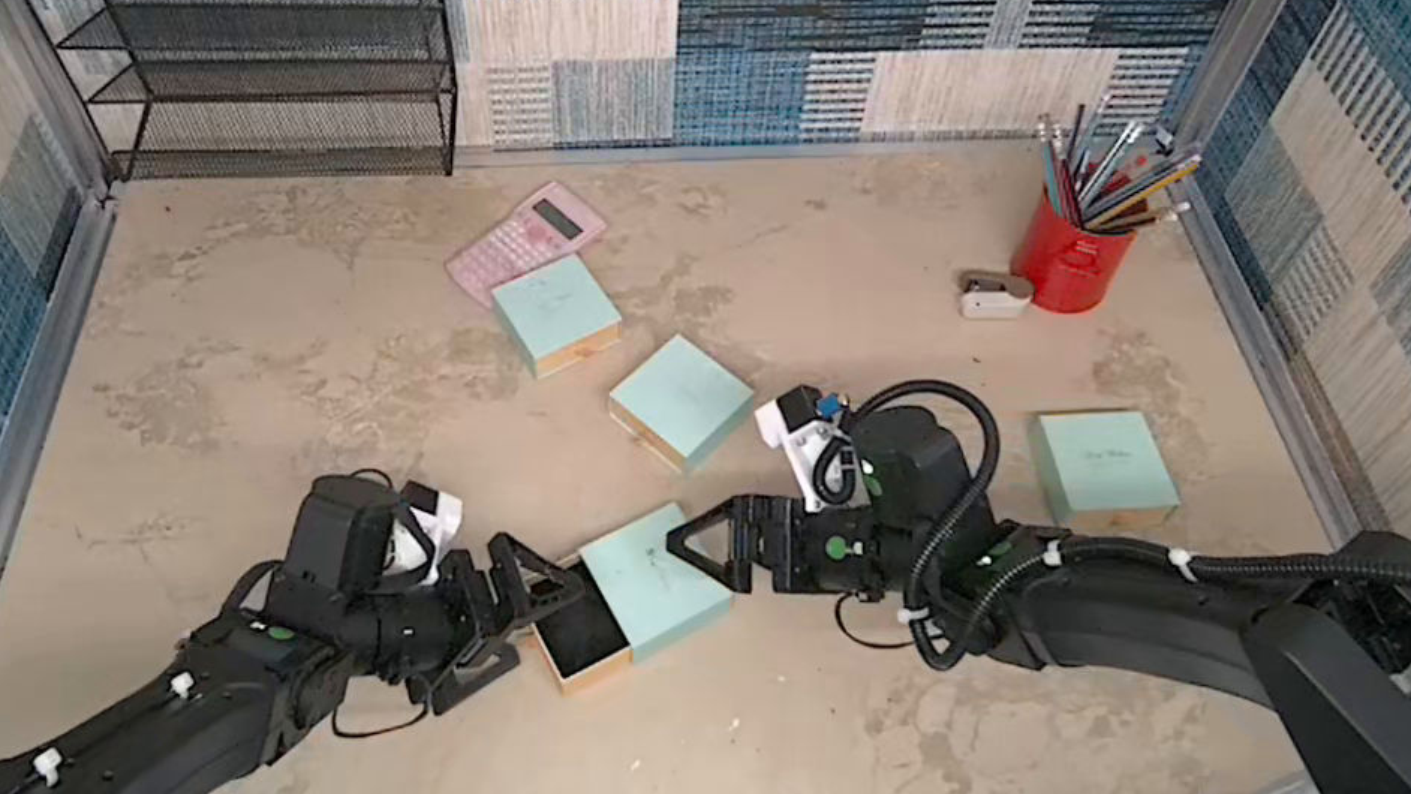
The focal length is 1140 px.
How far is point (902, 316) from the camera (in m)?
1.085
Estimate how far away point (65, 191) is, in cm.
121.9
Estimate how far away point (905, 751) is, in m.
0.846
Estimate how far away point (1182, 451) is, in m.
0.991
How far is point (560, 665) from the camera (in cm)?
85.2
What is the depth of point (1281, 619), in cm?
48.9
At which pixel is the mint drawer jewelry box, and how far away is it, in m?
(1106, 460), 0.959 m
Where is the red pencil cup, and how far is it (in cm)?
(1064, 265), 104.1 cm
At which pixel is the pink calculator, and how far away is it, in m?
(551, 225), 1.147 m
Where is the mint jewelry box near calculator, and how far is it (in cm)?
(556, 316), 105.4 cm
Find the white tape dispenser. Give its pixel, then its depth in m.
(993, 294), 1.086 m
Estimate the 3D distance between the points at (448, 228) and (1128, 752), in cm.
75.2
